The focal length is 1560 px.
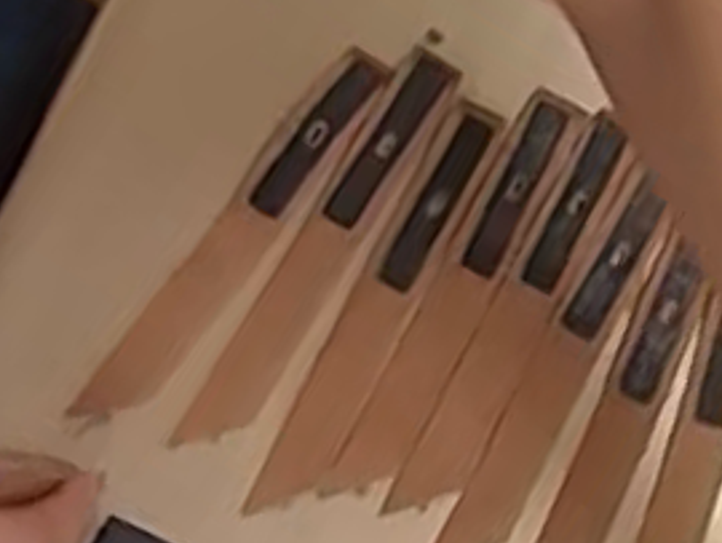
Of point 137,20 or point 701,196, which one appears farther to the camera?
point 137,20

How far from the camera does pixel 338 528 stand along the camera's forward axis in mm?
412

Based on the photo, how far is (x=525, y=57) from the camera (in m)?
0.440

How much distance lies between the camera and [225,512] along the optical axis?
1.357 ft

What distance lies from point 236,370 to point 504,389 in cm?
7.3

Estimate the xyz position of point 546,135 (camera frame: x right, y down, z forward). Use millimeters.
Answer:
(52, -38, 439)

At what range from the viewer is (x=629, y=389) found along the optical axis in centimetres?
42.1

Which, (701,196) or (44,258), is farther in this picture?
(44,258)

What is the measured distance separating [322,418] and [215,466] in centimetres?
3.1

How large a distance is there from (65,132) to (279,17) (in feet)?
0.243

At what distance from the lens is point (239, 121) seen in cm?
46.0

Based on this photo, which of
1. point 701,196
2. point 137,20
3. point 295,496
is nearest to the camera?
point 701,196

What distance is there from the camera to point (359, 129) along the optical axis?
0.440 metres

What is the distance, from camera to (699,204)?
308 mm

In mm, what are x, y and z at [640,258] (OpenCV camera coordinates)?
(77, -4, 429)

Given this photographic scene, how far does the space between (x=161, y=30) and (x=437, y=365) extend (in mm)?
130

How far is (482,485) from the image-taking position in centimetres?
41.6

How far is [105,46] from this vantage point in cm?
46.9

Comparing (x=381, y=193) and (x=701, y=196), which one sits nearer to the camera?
(x=701, y=196)

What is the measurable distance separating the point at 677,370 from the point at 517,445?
1.91 inches

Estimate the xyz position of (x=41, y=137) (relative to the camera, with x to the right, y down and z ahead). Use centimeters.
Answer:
(-9.5, -4.0, 47.4)

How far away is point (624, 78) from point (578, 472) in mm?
136

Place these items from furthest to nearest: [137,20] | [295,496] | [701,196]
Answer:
1. [137,20]
2. [295,496]
3. [701,196]
